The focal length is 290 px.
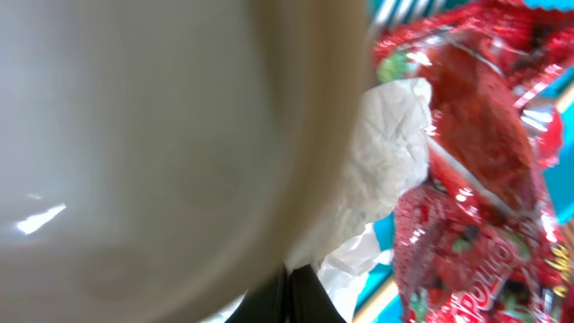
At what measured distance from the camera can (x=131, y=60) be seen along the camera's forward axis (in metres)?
0.097

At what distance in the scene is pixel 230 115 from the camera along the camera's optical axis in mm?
112

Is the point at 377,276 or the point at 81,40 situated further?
the point at 377,276

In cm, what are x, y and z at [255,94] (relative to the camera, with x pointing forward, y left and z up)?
(11.1, 1.3, 2.6)

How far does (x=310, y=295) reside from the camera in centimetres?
6.5

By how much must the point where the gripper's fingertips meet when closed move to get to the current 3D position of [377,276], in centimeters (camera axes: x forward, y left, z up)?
(4.4, -4.4, -2.1)

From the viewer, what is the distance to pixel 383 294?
14.3 cm

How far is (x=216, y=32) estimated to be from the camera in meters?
0.098

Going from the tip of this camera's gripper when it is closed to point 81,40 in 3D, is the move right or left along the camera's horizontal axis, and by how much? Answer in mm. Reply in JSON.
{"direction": "left", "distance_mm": 65}

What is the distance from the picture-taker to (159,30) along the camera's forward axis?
94mm

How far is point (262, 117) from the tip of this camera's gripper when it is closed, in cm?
5.6

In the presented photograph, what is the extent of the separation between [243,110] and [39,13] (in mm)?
67

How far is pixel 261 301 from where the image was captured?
6.2cm

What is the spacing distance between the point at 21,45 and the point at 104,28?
0.025 m

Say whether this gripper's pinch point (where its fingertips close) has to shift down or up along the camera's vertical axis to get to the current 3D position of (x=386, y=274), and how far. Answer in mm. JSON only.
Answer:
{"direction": "down", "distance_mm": 20}

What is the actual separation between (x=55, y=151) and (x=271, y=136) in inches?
3.13

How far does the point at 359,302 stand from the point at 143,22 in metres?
0.150

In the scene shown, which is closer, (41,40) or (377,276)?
(41,40)

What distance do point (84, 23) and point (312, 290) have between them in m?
0.103

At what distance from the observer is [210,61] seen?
102mm

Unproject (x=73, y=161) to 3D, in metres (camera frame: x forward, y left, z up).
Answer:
(0.108, 0.081, 0.001)

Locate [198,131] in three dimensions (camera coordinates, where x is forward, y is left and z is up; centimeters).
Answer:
(11.3, 3.5, 1.2)

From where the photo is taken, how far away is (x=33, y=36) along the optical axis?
8.9 cm

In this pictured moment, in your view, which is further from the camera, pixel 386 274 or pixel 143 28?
pixel 386 274

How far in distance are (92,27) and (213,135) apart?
0.051 m
